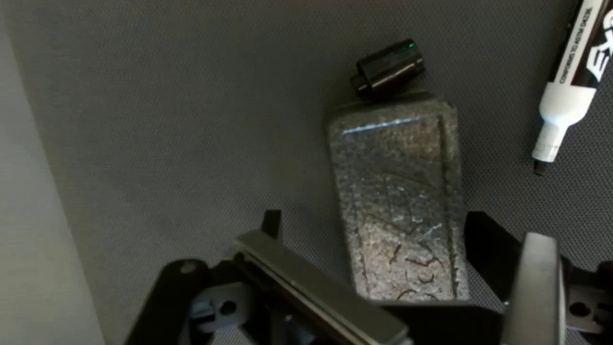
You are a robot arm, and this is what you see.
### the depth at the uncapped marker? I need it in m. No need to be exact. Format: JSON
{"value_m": 0.14}

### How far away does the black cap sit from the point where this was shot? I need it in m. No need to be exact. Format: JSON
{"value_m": 0.14}

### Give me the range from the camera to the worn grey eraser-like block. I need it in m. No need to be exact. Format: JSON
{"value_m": 0.14}

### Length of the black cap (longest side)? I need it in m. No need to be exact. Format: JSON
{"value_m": 0.03}

